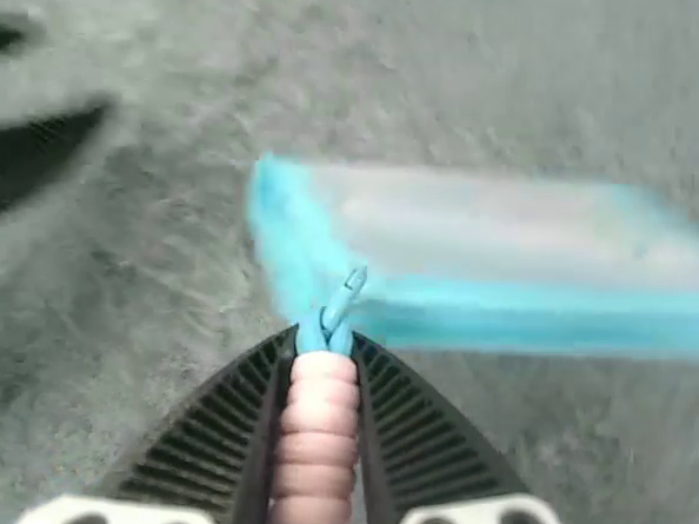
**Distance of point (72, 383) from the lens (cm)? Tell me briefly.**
Roughly 26.2 cm.

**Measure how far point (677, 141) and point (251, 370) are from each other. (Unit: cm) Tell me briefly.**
Estimated: 34.0 cm.

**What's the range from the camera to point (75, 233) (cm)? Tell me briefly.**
27.5 cm, roughly.

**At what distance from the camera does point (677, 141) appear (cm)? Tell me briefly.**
Somewhere near 34.0 cm.

